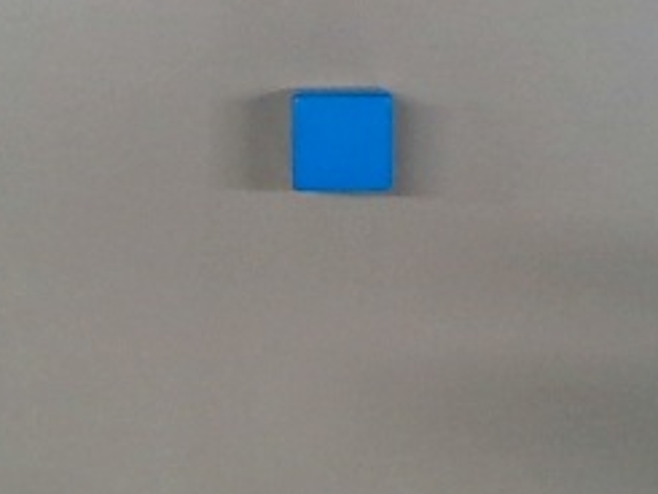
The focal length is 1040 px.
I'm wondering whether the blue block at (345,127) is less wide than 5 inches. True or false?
true
